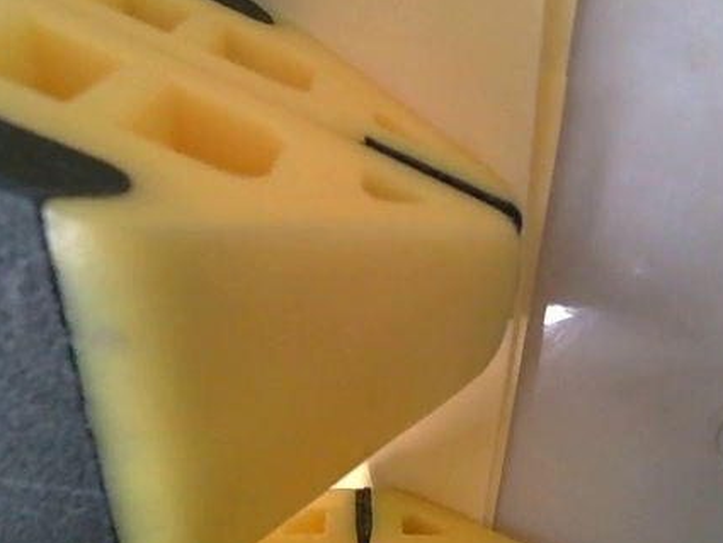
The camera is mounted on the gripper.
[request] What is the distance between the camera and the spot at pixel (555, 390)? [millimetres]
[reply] 70 mm
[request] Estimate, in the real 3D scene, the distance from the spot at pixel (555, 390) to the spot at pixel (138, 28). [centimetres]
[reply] 5.3 cm
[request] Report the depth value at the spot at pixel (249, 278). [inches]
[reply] 1.6 in
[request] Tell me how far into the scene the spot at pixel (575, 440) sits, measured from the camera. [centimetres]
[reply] 7.0 cm
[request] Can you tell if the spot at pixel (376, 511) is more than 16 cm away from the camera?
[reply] no
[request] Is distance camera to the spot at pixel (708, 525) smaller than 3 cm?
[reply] no
